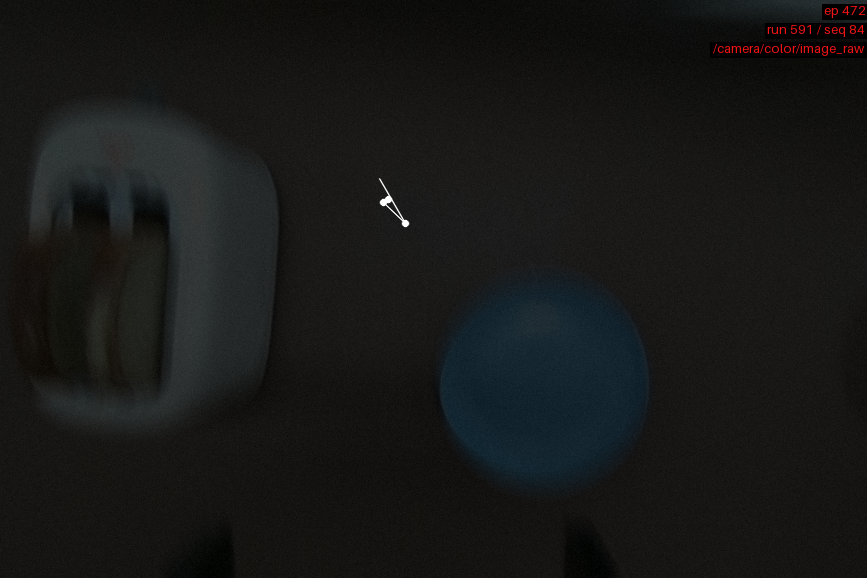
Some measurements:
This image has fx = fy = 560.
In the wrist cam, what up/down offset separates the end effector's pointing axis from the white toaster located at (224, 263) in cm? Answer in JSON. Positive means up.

{"up_cm": 8.7}

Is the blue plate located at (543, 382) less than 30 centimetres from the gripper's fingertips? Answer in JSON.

{"value": false}

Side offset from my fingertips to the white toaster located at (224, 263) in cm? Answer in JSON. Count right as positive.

{"right_cm": -14.4}

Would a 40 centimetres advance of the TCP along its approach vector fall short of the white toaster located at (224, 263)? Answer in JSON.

{"value": false}

